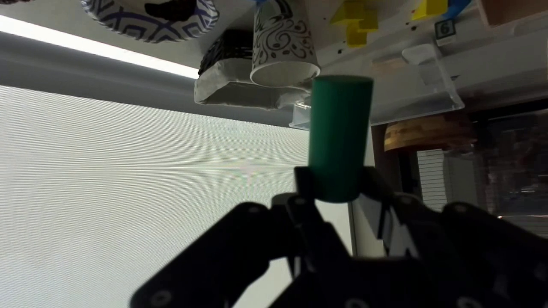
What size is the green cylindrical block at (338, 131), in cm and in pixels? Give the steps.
Actual span ≈ 5.9 cm
Edge pixels: (332, 201), (343, 76)
Span in the image = sqrt((343 - 332)^2 + (201 - 76)^2) = 125 px
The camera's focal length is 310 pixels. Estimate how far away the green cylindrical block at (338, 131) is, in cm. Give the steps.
Distance = focal length * actual span / span in the image = 310 * 5.9 / 125 = 14.6 cm
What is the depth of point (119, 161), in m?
0.606
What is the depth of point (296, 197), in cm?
13.0
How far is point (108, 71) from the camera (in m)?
0.593
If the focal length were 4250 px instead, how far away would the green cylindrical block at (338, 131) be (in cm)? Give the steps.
Distance = focal length * actual span / span in the image = 4250 * 5.9 / 125 = 200.6 cm
